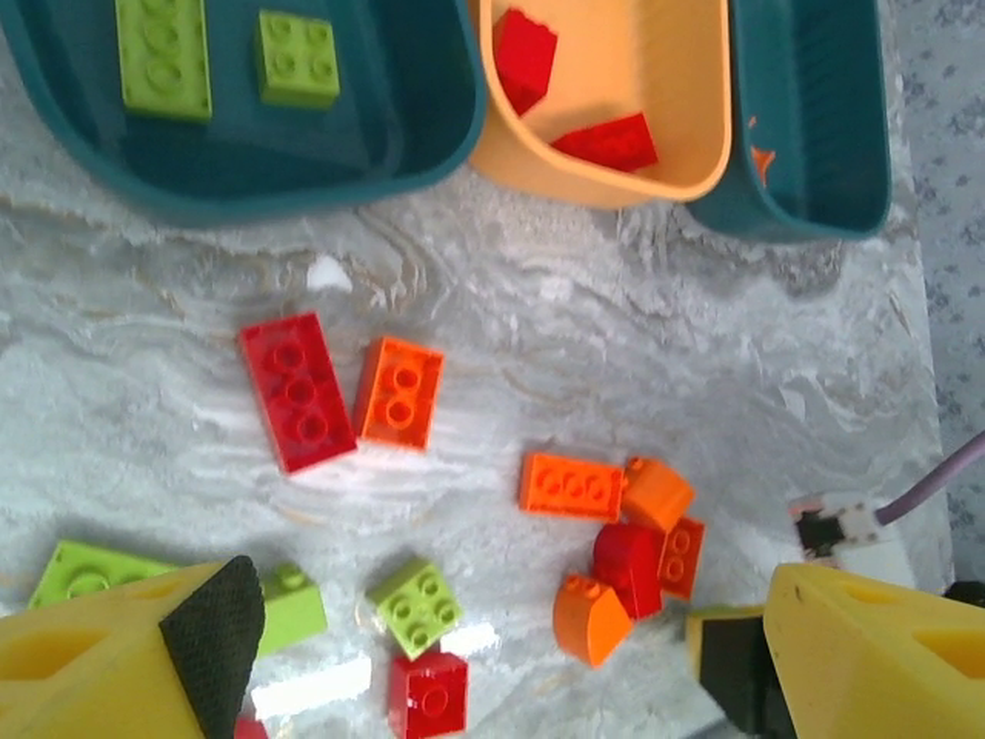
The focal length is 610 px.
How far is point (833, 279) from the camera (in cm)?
50.2
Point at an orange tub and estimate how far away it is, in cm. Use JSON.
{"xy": [631, 57], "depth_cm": 39.2}
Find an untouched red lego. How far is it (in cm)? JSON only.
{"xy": [285, 350], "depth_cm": 25.5}
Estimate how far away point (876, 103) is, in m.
0.434
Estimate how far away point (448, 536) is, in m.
0.308
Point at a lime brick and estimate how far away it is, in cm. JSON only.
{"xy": [162, 42], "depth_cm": 24.3}
